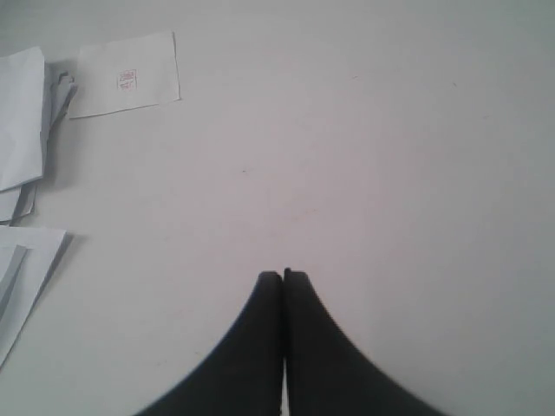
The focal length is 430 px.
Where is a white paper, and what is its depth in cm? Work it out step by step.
Pixel: (130, 74)
Edge pixels: (78, 83), (176, 65)
Apparent size = sqrt((176 - 78)**2 + (83 - 65)**2) = 100 px
Physical size ~ 8.4 cm
Depth = focal length * physical size / apparent size = 430 * 8.4 / 100 = 36.1 cm
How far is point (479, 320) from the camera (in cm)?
22.6
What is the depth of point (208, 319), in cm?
23.6
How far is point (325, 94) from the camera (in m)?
0.352
